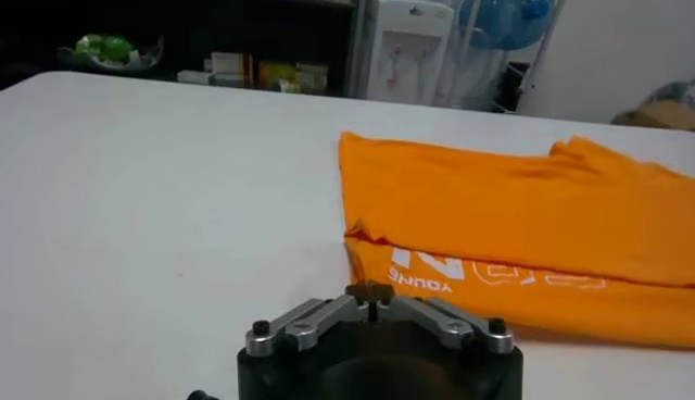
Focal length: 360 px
Q1. what is distance between the spot at column 483, row 42 and the spot at column 603, row 276
[feet]
A1. Approximately 4.7 feet

Q2. Distance from camera: which is greater, the spot at column 603, row 276 or the spot at column 308, row 53?
A2. The spot at column 308, row 53

Q3. distance the spot at column 316, row 64 and the spot at column 665, row 24
[feet]
A3. Approximately 5.9 feet

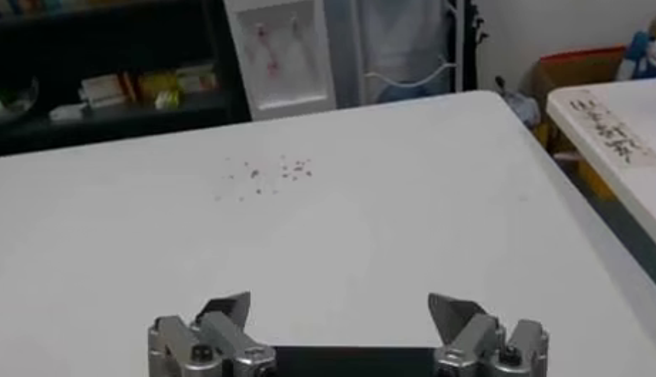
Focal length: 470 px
Q4. what is distance between the spot at column 608, row 53 and the spot at column 57, row 78
[feet]
A4. Approximately 7.3 feet

Q5. Distance from camera: which is greater, the spot at column 188, row 221 or the spot at column 124, row 320?
A5. The spot at column 188, row 221

Q6. distance the spot at column 188, row 221 and the spot at column 342, row 127
[feet]
A6. Approximately 0.8 feet

